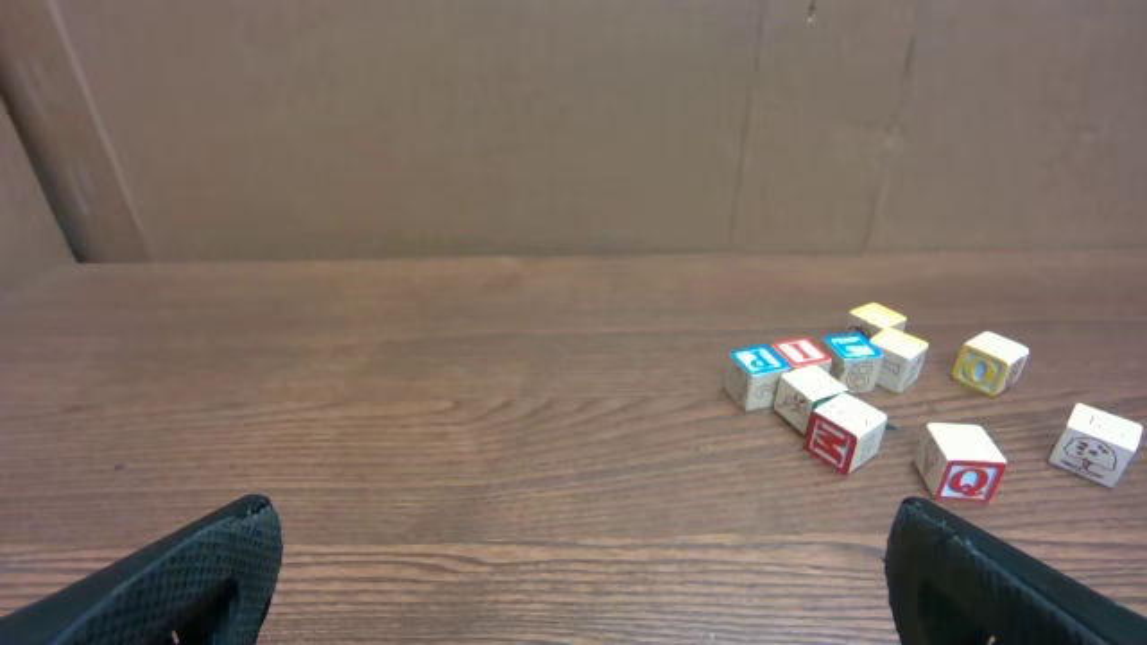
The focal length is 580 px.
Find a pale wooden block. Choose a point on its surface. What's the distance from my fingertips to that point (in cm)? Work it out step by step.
Where the fingertips would meet: pixel (569, 529), depth ~ 9.5 cm
Pale wooden block: pixel (846, 427), depth ~ 32.9 cm
Forward = object depth - fingertip depth = 32.9 - 9.5 = 23.4 cm
Right of the fingertips ~ 15.5 cm
Down from the fingertips ~ 2.5 cm
Distance = sqrt(forward**2 + right**2 + down**2) = sqrt(23.4**2 + 15.5**2 + 2.5**2) = 28.2 cm
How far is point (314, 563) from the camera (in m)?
0.289
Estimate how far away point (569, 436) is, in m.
0.373
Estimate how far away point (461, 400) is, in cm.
40.6
